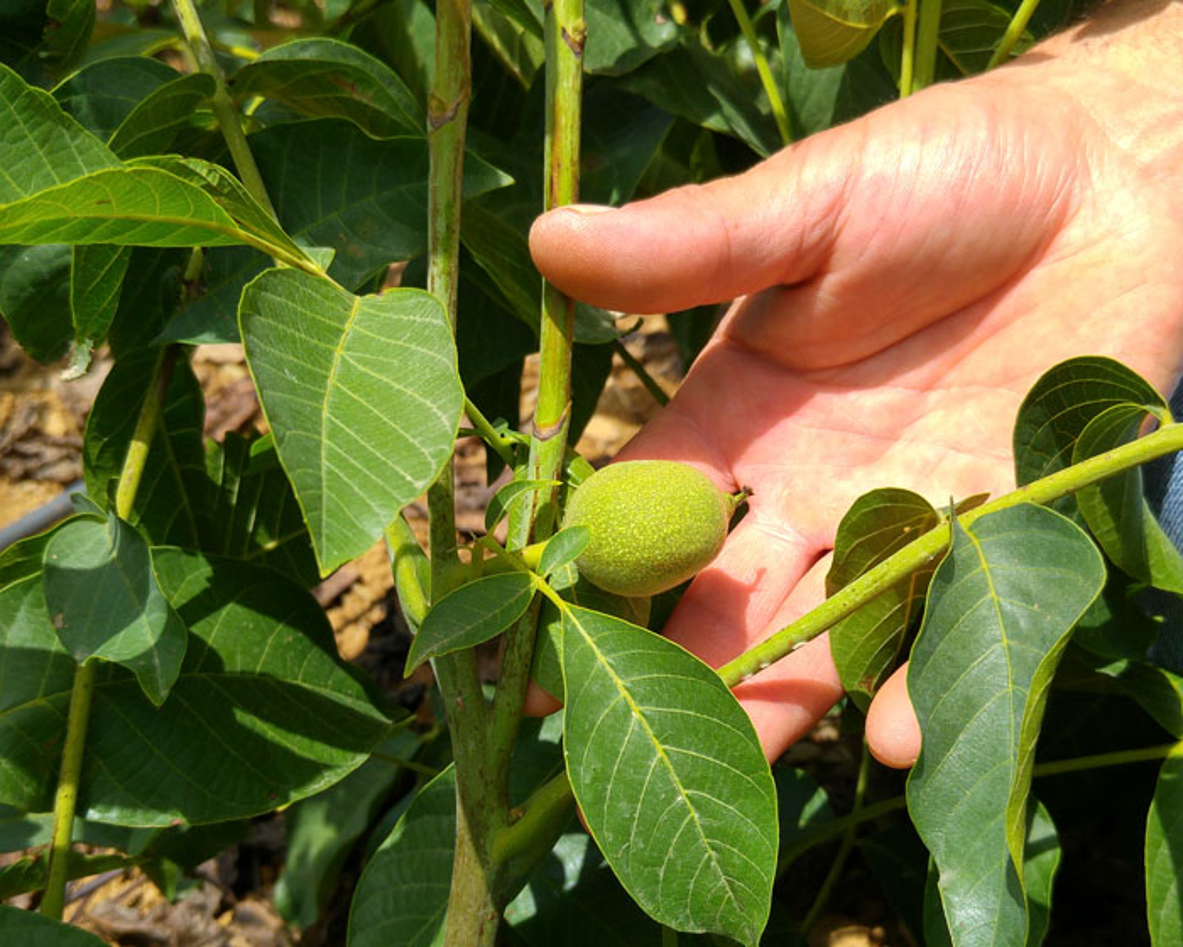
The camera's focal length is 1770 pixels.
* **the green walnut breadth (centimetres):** 3
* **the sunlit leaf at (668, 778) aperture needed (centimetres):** 4
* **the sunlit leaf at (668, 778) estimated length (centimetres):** 8
